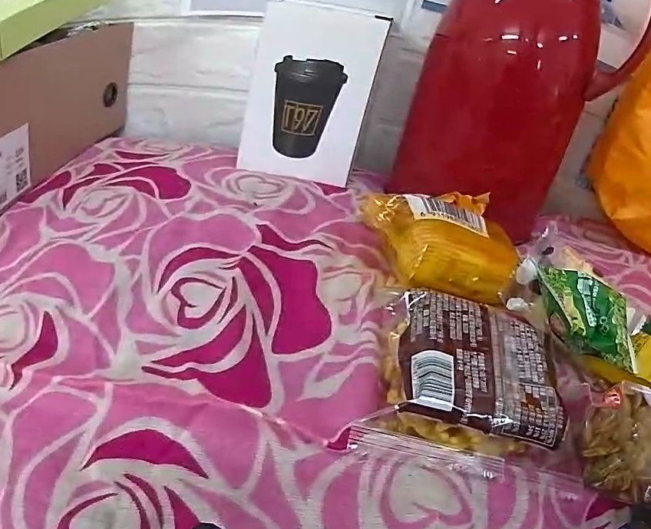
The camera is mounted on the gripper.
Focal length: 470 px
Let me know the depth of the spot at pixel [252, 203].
0.332 m
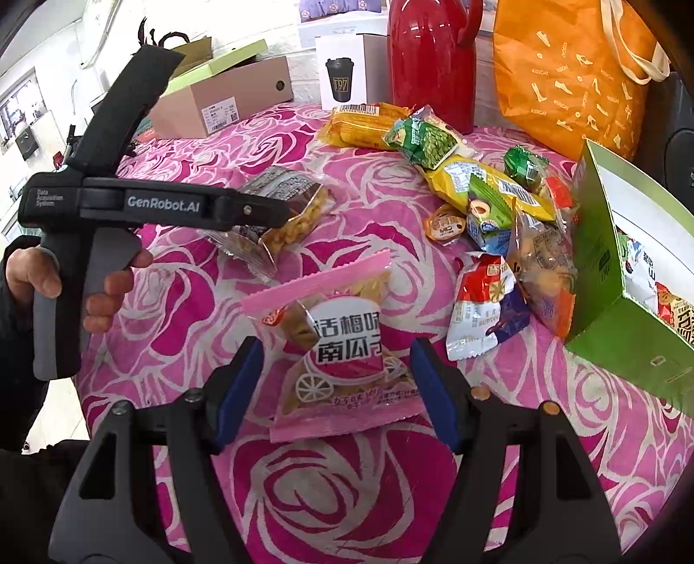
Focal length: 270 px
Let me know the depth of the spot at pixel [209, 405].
0.069 m
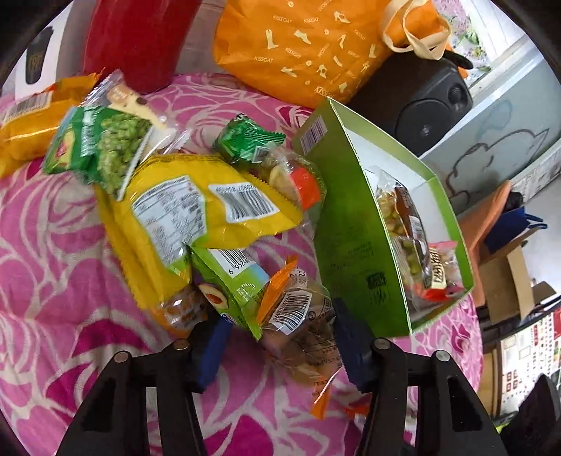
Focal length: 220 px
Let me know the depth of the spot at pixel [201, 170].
0.107 m
